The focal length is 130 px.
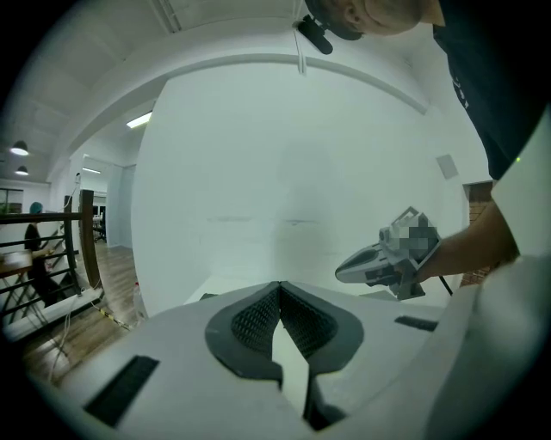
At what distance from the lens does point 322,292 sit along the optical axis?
0.08 metres

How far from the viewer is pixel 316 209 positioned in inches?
23.41

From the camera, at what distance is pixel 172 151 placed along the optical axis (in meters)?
0.56

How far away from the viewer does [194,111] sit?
0.56m

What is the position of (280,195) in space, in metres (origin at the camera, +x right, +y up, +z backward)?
(0.018, 0.108, -0.588)

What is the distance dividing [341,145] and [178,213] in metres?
0.92

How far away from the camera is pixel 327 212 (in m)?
0.60

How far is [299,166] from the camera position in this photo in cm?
58.8

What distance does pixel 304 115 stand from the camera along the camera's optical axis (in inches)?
22.90

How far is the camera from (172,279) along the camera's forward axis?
581mm

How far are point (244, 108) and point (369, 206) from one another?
0.86m

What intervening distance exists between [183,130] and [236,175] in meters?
0.46

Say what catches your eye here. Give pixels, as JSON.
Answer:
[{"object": "black metal railing", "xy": [52, 216]}, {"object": "ceiling strip light", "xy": [139, 119]}]

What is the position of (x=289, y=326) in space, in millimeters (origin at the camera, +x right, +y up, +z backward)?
(11, -87, -86)

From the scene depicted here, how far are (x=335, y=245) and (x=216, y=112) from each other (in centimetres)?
95.8
